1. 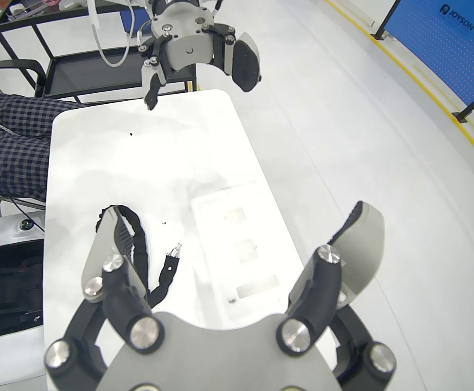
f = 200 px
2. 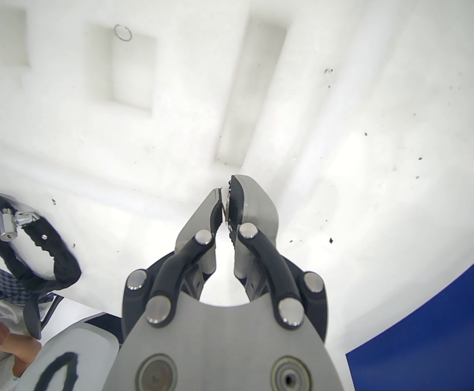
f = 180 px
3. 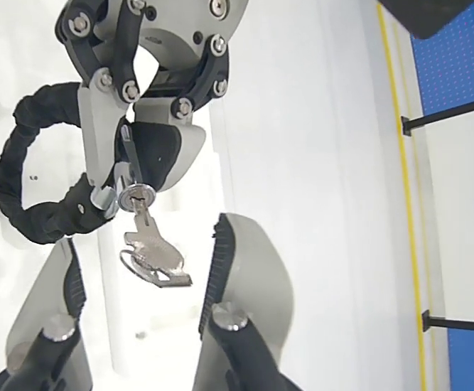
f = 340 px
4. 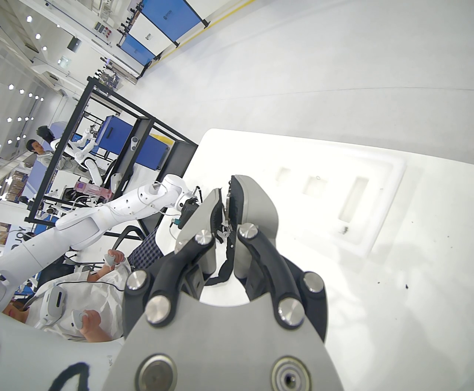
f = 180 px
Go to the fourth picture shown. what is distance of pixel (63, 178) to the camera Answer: 368.3 centimeters.
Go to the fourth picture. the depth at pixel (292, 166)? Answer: 46.8 centimeters.
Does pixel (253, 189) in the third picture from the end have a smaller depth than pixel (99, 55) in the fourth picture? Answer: Yep.
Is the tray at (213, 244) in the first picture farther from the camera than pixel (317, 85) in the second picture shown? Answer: Yep.
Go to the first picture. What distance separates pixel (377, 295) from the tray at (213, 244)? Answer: 113.2 centimeters.
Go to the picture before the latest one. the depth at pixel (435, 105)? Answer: 286.9 centimeters.
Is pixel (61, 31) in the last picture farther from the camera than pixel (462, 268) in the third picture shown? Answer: Yep.
